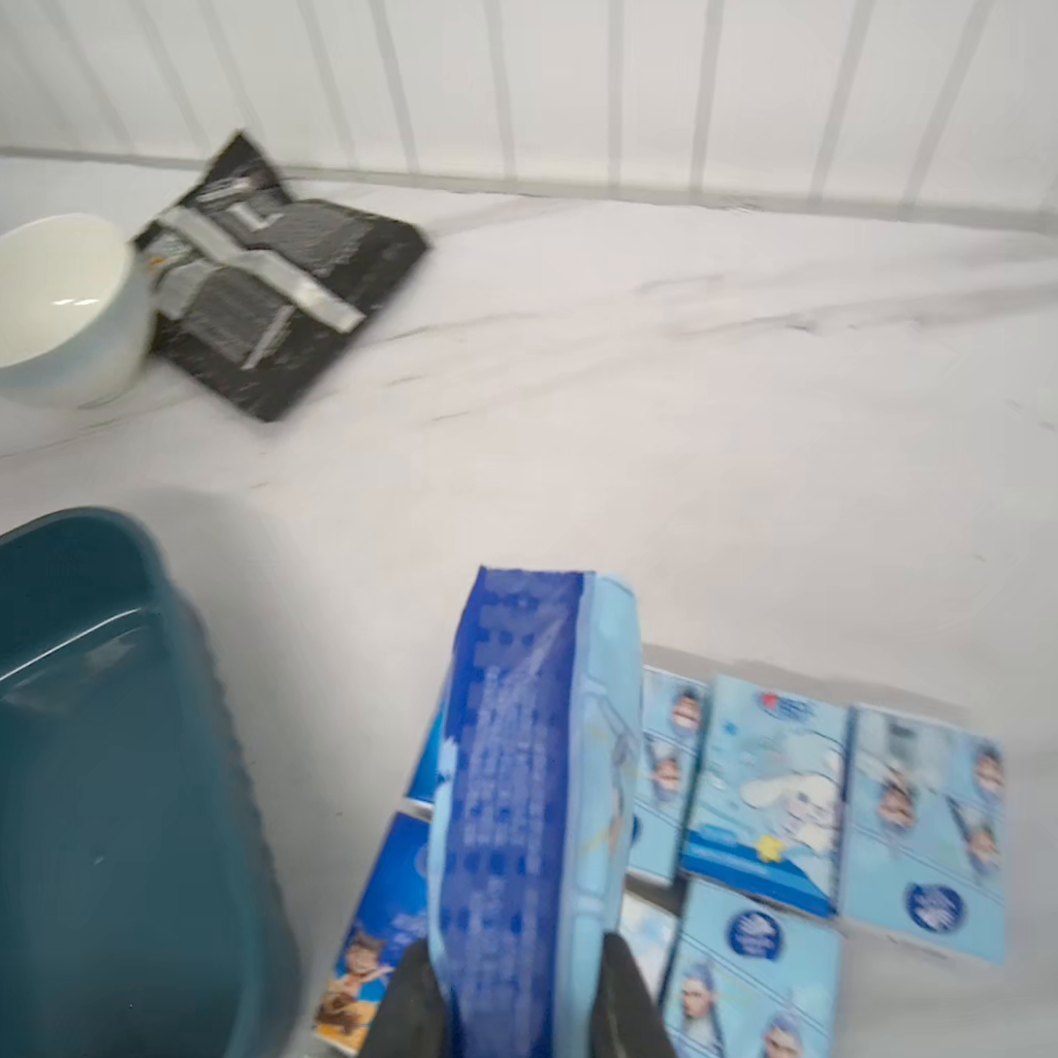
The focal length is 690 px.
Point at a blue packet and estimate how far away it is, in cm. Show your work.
Position in the image: (765, 816)
Edges: (697, 781), (842, 809)
Size in the image = sqrt((842 - 697)^2 + (809 - 781)^2) = 148 px
True size: about 5.1 cm
Distance from the camera = focal length * true size / size in the image = 690 * 5.1 / 148 = 23.8 cm
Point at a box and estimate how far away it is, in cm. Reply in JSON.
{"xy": [924, 842], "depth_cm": 24.0}
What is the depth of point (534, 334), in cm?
41.7
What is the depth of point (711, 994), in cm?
22.7
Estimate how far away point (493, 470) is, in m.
0.37
